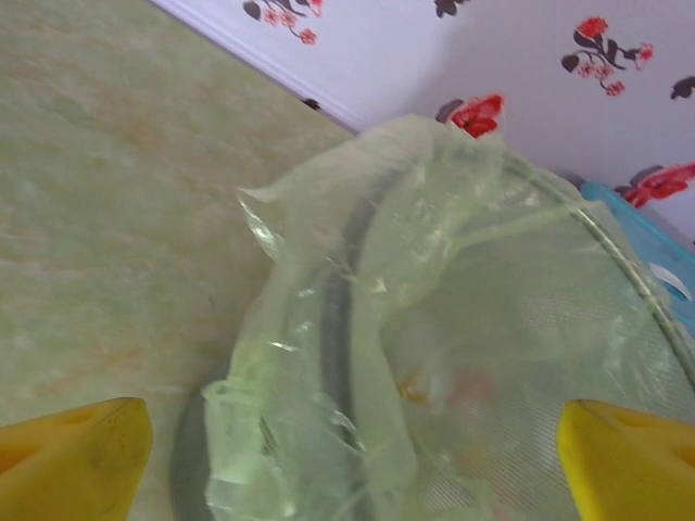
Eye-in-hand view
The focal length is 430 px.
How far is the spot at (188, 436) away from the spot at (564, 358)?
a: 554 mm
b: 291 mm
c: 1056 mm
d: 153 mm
b
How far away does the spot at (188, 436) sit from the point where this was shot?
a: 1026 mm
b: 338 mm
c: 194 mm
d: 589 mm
b
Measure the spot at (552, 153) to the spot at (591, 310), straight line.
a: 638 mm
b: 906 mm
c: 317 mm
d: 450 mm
d
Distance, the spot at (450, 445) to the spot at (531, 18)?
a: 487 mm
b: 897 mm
a
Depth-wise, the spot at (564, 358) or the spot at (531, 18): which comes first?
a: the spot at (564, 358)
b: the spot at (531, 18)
a
